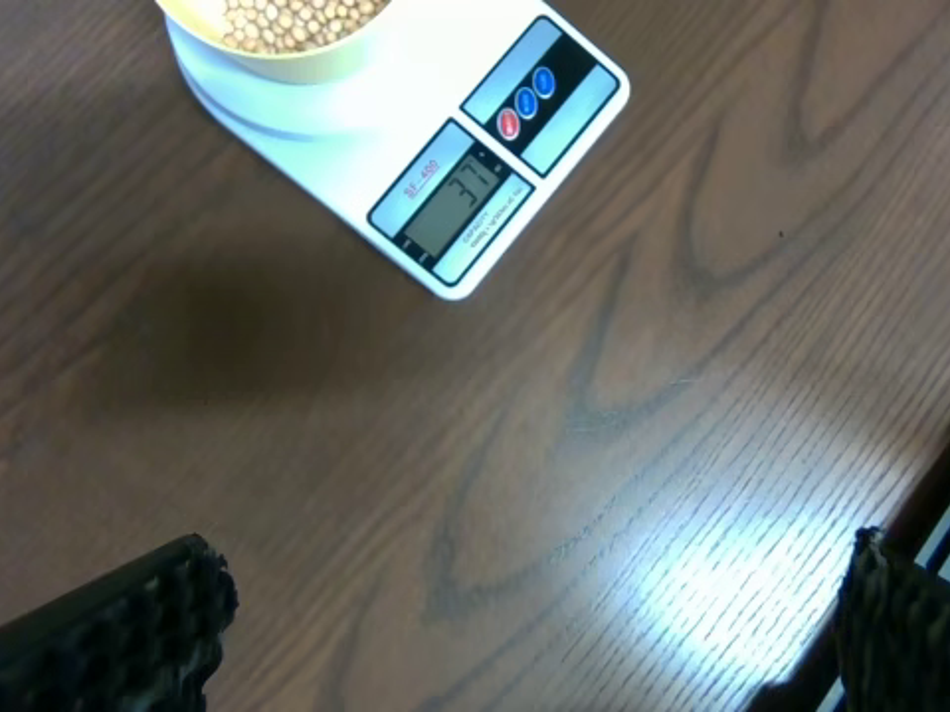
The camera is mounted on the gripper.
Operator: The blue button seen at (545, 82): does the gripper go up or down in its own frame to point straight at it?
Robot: up
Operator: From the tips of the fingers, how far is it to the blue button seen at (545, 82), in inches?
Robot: 11.5 in
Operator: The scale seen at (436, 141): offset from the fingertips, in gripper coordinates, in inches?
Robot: left by 2.0 in / up by 1.1 in / forward by 10.4 in
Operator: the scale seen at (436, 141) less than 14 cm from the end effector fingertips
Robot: no
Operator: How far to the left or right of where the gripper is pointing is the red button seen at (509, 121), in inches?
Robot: left by 0.6 in
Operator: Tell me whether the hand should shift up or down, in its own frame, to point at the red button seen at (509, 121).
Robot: up
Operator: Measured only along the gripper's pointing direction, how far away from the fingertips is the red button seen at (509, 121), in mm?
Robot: 275 mm
